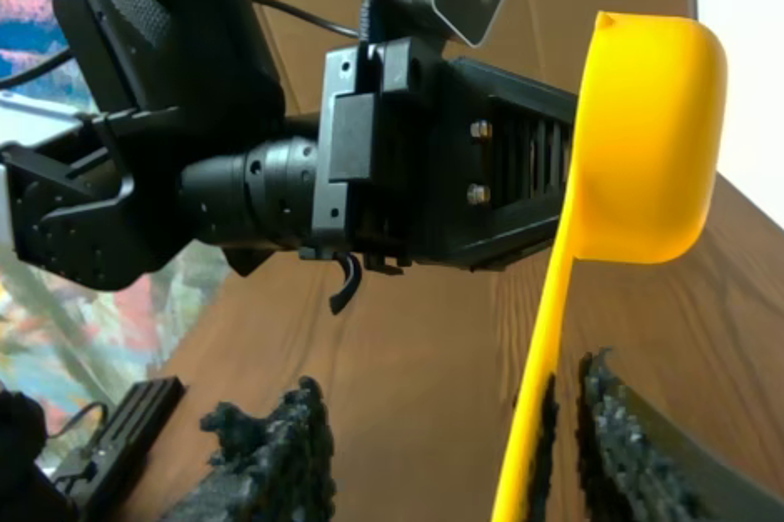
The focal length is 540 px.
- Tell me if the tool tip is pointed at the yellow scoop near (656, 74) with no more than 4 cm of miss.
- No
- Along the gripper's pointing direction, would the yellow scoop near (656, 74) lie beyond a 9 cm advance?
- No
